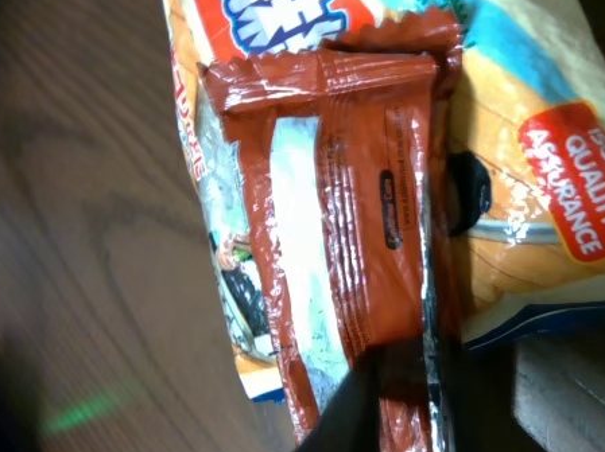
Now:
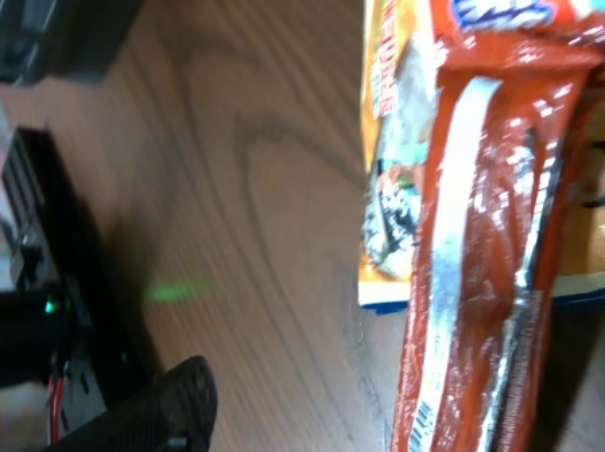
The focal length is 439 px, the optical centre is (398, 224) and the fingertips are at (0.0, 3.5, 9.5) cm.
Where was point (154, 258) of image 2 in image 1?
[39, 384]
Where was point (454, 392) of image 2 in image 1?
out of view
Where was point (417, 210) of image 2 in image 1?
[257, 285]
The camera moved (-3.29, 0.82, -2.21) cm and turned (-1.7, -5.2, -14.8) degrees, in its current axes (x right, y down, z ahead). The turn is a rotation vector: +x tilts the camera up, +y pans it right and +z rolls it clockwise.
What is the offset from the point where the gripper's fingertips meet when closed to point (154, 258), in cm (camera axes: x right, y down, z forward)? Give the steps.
Match in image 1: (39, 384)
Lens distortion: small
Without the rotation = (39, 384) rotated by (1.7, 5.2, 14.8) degrees = (79, 275)
Shift in x = 79 - 154 = -75 px
Pixels from centre = 79 - 398 = -319 px
Depth = (focal length * move right - pixels from centre * move ahead) / shift = (439 * (-3.29) - (-319) * (-2.21)) / (-75) = (-1444.31 - 704.99) / (-75) = -2149.3 / (-75) = 28.7 cm
Right of the camera ≈ -16.1 cm
Down from the camera ≈ 2.2 cm
Offset = (right, down, depth) - fingertips = (-16.1, 2.2, 28.7) - (0.0, 3.5, 9.5) = (-16.1, -1.3, 19.2) cm
Would the fingertips close on that exact spot? no
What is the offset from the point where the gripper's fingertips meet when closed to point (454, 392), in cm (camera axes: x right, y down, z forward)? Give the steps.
Match in image 1: out of view, so can't triangulate
Depth by eye ≈ 11.4 cm
Right of the camera = (x - centre x) * depth / focal length = (454 - 398) * 11.4 / 439 = 1.5 cm
Down from the camera = (y - centre y) * depth / focal length = (392 - 224) * 11.4 / 439 = 4.4 cm
Offset = (right, down, depth) - fingertips = (1.5, 4.4, 11.4) - (0.0, 3.5, 9.5) = (1.5, 0.9, 1.9) cm
Would the fingertips close on that exact spot? maybe
